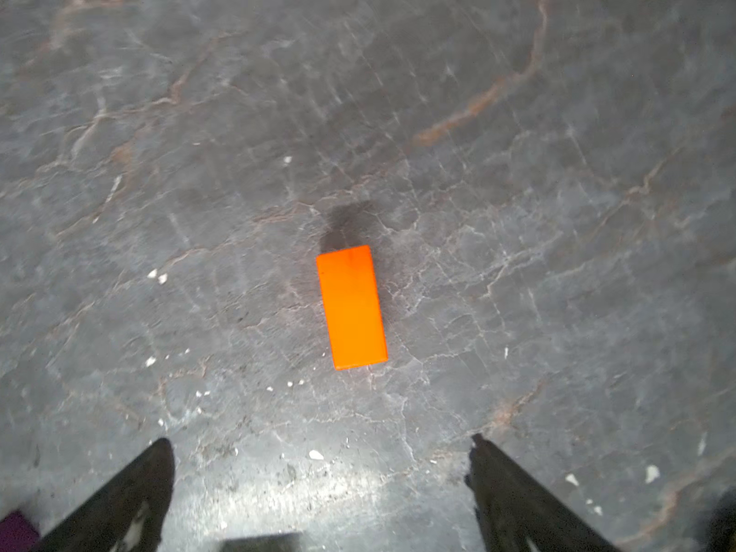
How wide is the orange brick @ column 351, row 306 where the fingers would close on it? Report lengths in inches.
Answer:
1.2 in
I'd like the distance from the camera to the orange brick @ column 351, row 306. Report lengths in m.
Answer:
0.164 m
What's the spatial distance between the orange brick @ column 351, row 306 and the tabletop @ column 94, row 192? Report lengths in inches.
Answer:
7.0 in
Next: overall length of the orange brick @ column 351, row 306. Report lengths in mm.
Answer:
59 mm
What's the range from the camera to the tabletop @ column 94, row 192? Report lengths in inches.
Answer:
7.8 in
